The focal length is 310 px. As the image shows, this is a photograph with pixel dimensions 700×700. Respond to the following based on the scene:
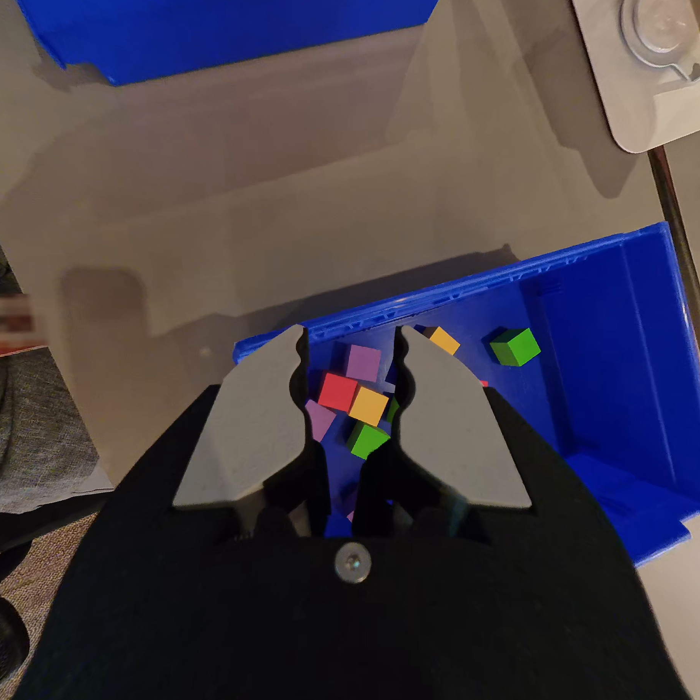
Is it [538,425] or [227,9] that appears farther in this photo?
[538,425]

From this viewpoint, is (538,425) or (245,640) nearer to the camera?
(245,640)

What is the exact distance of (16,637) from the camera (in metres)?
0.25

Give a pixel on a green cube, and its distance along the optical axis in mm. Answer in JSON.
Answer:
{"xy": [367, 440], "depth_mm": 244}

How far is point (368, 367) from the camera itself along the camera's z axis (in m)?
0.24

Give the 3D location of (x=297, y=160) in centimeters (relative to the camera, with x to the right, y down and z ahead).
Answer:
(-4.4, -15.8, 25.5)

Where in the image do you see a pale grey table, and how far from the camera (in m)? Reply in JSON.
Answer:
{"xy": [264, 182], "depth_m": 0.251}

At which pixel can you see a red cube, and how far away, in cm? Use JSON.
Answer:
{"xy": [337, 390], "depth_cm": 23.9}

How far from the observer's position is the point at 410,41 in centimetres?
26.9

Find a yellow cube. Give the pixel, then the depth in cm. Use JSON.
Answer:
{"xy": [368, 405], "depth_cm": 24.4}

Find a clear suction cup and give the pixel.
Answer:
(657, 35)

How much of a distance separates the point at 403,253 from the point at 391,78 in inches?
5.95

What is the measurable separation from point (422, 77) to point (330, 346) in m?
0.25

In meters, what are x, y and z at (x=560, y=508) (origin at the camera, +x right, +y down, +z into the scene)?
(0.042, 0.032, 0.062)

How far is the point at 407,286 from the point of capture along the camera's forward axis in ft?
0.90

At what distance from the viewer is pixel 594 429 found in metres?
0.29

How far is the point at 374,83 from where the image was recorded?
265 mm

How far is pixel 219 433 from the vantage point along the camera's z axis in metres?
0.08

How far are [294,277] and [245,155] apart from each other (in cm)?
10.3

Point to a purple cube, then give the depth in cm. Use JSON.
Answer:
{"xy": [363, 361], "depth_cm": 24.3}

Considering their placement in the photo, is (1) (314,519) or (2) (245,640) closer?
(2) (245,640)

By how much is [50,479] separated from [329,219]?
0.41 metres

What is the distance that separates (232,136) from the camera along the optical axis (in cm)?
24.6
